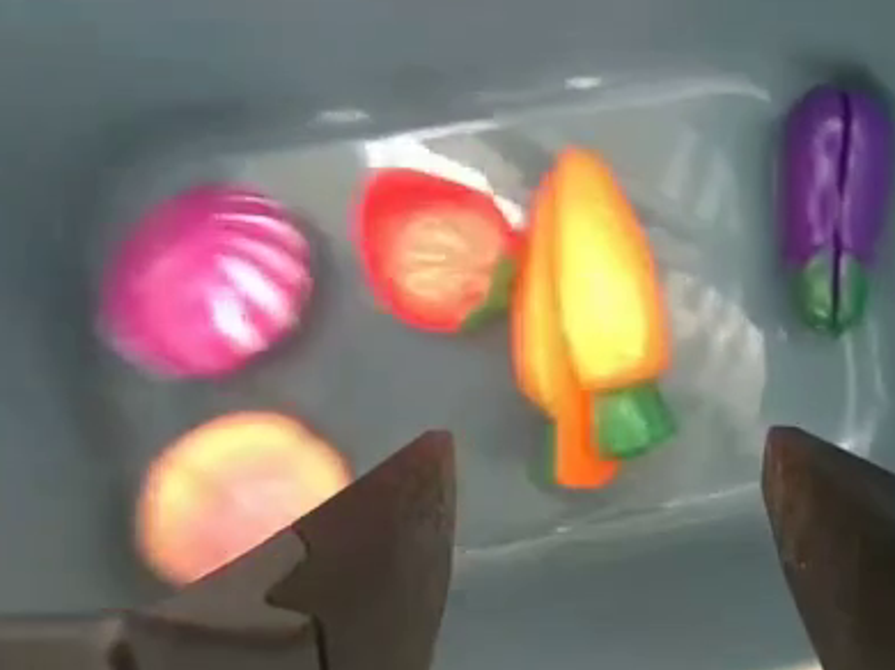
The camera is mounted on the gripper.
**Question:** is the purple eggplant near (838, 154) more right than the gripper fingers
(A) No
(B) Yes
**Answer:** (B)

